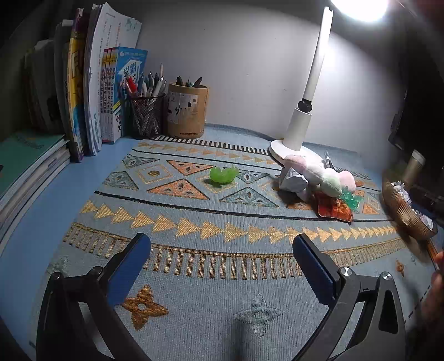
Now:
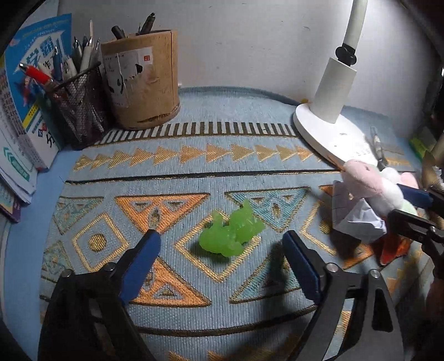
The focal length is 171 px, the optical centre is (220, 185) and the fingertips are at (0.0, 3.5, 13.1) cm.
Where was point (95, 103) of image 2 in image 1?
[157, 116]
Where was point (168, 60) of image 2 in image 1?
[204, 104]
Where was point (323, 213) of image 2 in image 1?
[275, 184]
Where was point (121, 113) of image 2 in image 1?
[171, 127]
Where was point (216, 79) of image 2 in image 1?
[227, 120]
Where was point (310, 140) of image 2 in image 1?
[275, 156]
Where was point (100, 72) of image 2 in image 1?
[163, 99]
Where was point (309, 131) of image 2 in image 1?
[276, 151]
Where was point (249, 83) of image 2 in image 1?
[247, 125]
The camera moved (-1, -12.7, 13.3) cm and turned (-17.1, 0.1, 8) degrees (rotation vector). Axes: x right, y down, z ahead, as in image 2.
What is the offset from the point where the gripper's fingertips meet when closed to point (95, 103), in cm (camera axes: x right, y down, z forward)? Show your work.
In image 1: (157, 116)
Lens distortion: too large to triangulate
Depth ≈ 15.9 cm
Right of the camera ≈ -16.2 cm
Down from the camera ≈ -10.6 cm
From the fingertips = (right, down, depth) − fingertips = (-16.2, -10.6, 15.9) − (0.0, 3.5, 13.1) = (-16.2, -14.1, 2.8) cm
Would the fingertips close on that exact spot? no
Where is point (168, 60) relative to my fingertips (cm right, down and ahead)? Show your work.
In image 1: (204, 104)
Lens distortion: too large to triangulate
Depth ≈ 14.6 cm
Right of the camera ≈ -5.7 cm
Down from the camera ≈ -13.9 cm
From the fingertips = (right, down, depth) − fingertips = (-5.7, -13.9, 14.6) − (0.0, 3.5, 13.1) = (-5.7, -17.4, 1.5) cm
Would the fingertips close on that exact spot? no
